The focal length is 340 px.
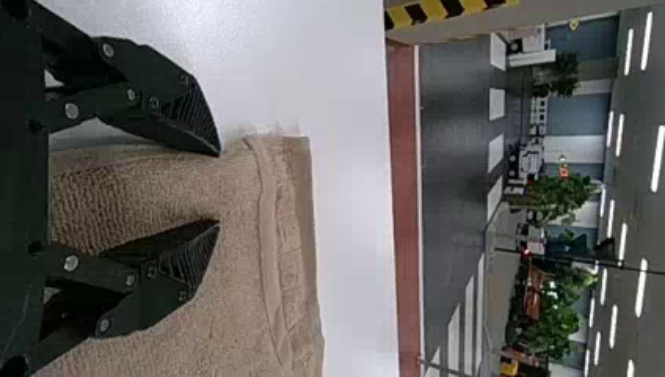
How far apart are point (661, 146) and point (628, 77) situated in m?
4.15

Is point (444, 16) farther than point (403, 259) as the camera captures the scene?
No

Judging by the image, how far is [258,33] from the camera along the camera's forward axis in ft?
0.79

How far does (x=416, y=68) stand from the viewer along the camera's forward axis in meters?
2.82

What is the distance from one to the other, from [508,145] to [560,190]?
154.0 centimetres

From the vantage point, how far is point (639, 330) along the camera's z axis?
21.768 ft

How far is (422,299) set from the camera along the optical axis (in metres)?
3.31

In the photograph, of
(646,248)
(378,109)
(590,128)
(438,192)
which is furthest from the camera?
(590,128)

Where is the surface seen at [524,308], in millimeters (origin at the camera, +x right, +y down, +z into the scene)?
(5568, 3526, 9773)

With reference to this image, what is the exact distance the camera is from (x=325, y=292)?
0.32m

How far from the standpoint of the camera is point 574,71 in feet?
38.48

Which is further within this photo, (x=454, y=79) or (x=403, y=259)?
(x=454, y=79)

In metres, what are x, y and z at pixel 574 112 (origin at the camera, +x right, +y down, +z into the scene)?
(8.808, -2.719, 12.238)

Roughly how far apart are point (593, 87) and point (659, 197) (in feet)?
23.88

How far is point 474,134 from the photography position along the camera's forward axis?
4.84 m

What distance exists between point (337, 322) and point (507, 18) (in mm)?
2129

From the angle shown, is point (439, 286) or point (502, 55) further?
point (502, 55)

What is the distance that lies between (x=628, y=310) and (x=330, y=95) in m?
9.83

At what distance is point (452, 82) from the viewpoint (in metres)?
3.78

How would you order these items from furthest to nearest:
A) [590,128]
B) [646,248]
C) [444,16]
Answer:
[590,128] → [646,248] → [444,16]

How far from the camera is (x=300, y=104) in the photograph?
28.0cm

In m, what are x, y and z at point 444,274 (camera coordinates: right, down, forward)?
(1.292, 1.004, 3.912)

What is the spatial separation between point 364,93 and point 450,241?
406.1 centimetres
